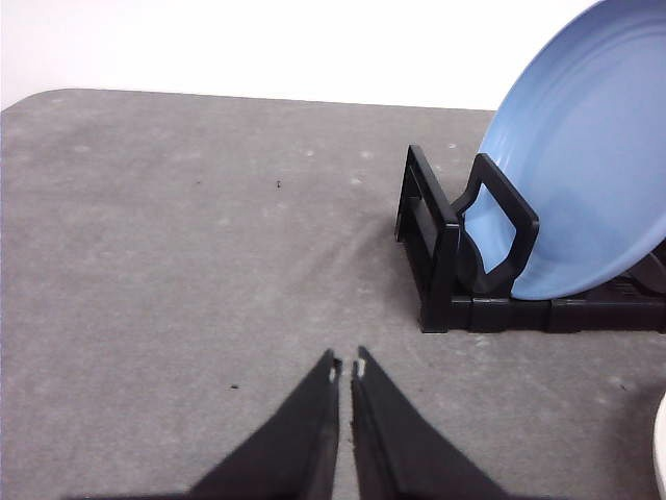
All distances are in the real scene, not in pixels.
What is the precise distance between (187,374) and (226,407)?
3.3 cm

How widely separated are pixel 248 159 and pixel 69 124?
0.759ft

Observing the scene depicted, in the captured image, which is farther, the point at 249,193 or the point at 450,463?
the point at 249,193

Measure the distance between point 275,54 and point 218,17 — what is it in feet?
0.283

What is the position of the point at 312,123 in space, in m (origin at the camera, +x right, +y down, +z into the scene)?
(-0.044, -0.165, 0.621)

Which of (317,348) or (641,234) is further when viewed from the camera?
(317,348)

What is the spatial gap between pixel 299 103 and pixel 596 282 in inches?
21.25

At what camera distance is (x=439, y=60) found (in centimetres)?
67.6

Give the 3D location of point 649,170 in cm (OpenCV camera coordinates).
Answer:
(16.2, -4.2, 25.4)

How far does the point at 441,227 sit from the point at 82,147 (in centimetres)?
42.4

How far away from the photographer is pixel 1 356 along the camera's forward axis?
259 mm

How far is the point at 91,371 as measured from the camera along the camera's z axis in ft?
0.839

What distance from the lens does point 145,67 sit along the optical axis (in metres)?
0.668

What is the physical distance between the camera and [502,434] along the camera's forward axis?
0.240 m

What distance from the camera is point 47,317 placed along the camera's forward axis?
0.288m

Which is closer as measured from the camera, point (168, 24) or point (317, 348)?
point (317, 348)

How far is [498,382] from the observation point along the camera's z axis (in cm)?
26.9

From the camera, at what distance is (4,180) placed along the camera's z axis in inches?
16.99

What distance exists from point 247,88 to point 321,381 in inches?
25.82

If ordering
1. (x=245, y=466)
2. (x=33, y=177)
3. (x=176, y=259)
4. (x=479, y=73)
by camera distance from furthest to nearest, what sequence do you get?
(x=479, y=73), (x=33, y=177), (x=176, y=259), (x=245, y=466)

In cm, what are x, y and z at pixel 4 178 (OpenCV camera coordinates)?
(-31.4, -6.5, 43.6)

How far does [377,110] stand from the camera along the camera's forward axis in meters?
0.685

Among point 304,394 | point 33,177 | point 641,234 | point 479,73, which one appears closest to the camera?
point 304,394
